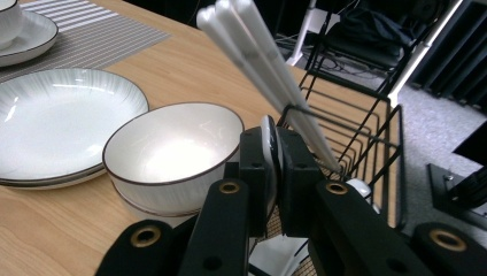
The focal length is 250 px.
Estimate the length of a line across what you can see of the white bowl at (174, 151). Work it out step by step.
Physical size ≈ 11.7 cm
Opposite edges: (126, 201), (222, 105)
Size in pixels = √((222 − 126)² + (201 − 105)²) = 136 px
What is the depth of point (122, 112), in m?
0.33
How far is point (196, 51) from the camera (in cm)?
50.4
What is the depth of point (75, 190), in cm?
25.5
